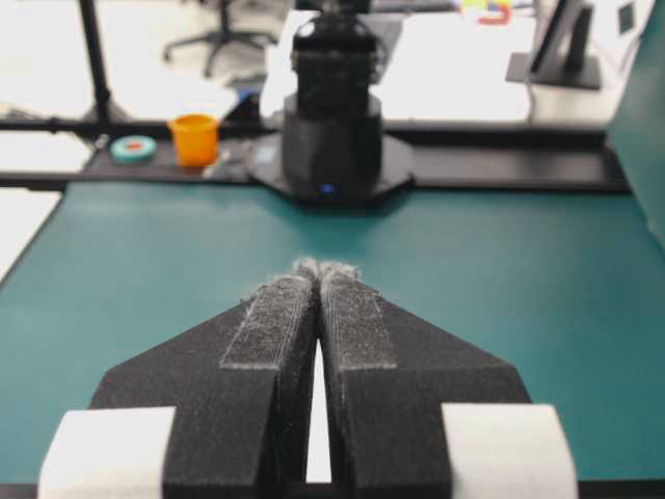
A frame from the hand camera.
The camera is separated from the spot at x=215, y=425 by 3.1 inches.
The depth of the spot at x=611, y=263 is 27.0 inches.
Of the spot at x=266, y=187 and the spot at x=606, y=441, the one with the larger depth is the spot at x=266, y=187.
Between the spot at x=606, y=219 and the spot at x=253, y=357, the nearer to the camera turns out to be the spot at x=253, y=357.
Measured point to point, the spot at x=223, y=78 and the spot at x=266, y=187 are 68.8 inches apart.
The z-distance from the camera to the spot at x=223, y=78 is 95.9 inches.
